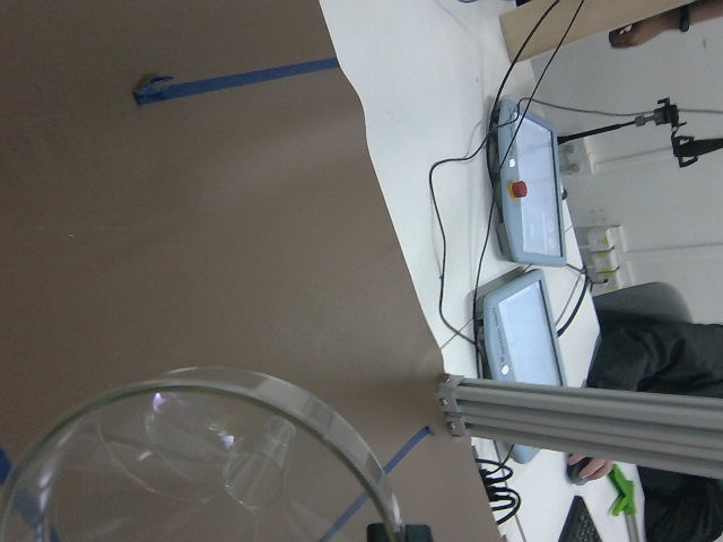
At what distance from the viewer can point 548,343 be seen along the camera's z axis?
0.986 m

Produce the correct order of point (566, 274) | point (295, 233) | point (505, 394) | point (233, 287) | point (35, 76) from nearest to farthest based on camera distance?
point (35, 76) < point (233, 287) < point (295, 233) < point (505, 394) < point (566, 274)

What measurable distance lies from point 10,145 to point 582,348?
3.669ft

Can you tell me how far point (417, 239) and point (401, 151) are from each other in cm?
13.0

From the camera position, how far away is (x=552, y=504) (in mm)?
997

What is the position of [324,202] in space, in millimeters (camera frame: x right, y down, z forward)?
(-36, -69, 504)

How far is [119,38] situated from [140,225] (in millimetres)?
133

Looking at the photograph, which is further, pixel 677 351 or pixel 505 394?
pixel 677 351

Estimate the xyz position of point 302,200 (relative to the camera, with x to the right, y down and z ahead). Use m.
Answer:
(-0.055, -0.068, 0.483)

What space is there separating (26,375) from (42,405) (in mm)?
21

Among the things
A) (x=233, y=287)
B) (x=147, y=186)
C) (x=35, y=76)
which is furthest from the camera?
(x=233, y=287)

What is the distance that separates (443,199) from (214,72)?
473 mm

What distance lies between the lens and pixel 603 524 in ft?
3.804

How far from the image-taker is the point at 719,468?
42.9 centimetres

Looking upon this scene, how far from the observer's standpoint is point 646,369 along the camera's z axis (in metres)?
1.202

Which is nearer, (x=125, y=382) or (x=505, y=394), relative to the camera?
(x=125, y=382)

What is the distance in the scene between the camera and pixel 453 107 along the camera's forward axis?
2.842ft

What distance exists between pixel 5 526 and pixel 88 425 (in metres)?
0.040

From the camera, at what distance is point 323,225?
500 mm

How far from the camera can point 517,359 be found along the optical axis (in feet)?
2.961

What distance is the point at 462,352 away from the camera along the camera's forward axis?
32.76 inches

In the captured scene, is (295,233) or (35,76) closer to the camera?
(35,76)

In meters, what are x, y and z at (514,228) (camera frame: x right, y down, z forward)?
(0.266, -0.079, 0.917)
